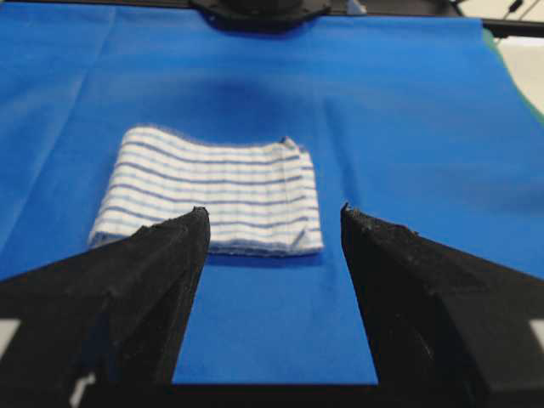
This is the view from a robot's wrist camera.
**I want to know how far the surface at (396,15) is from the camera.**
Roughly 79.6 cm from the viewpoint.

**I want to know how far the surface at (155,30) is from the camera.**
Roughly 73.1 cm from the viewpoint.

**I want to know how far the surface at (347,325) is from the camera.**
Roughly 38.9 cm from the viewpoint.

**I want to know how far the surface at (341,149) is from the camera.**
Roughly 55.0 cm from the viewpoint.

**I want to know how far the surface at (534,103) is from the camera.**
Roughly 63.5 cm from the viewpoint.

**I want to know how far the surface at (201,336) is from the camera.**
Roughly 37.6 cm from the viewpoint.

